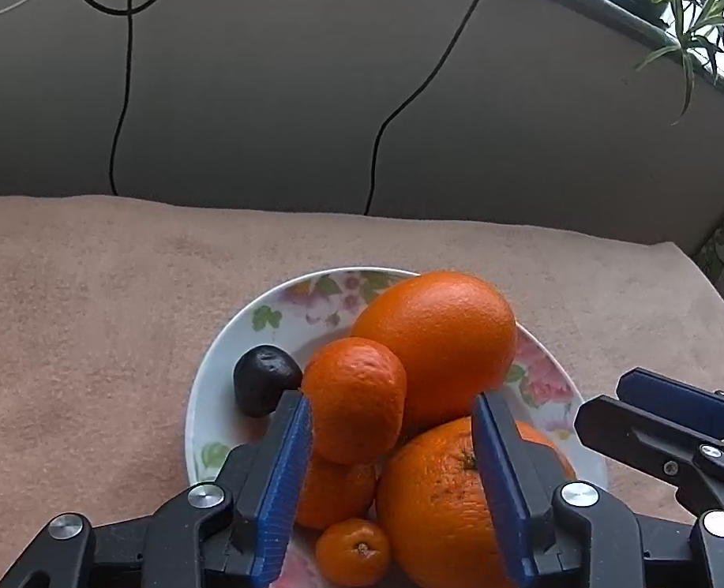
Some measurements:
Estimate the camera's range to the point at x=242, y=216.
Roughly 28.9 cm.
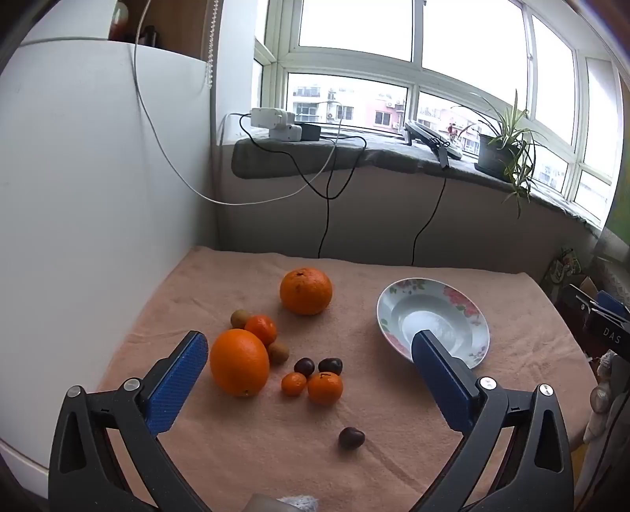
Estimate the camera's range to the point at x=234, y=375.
Roughly 20.7 cm.
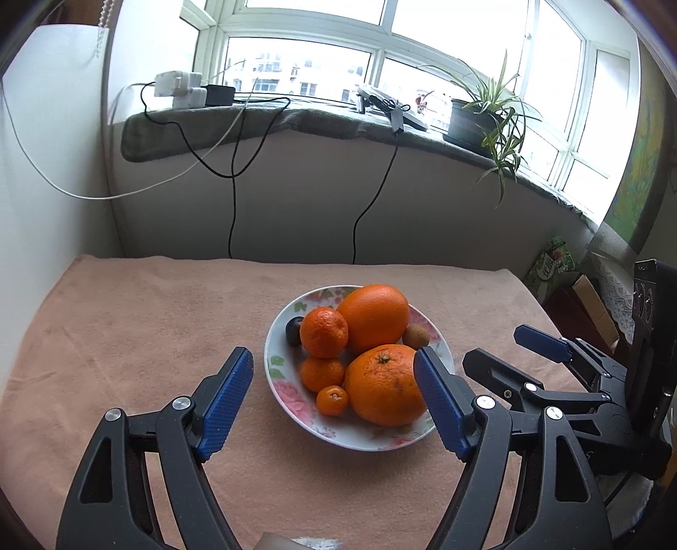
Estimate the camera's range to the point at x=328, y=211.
Roughly 45.9 cm.
